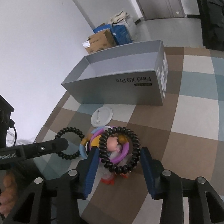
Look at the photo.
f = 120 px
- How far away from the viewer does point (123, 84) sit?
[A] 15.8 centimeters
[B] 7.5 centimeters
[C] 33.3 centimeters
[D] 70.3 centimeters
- A
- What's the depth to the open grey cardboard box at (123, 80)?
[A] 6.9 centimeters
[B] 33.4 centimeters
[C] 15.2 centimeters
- C
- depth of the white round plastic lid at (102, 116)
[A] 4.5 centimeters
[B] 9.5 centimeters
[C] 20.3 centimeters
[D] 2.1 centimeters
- C
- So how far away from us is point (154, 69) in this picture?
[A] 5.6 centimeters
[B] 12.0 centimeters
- B
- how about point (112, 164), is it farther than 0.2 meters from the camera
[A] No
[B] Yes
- A
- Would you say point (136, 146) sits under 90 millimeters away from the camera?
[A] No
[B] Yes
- A
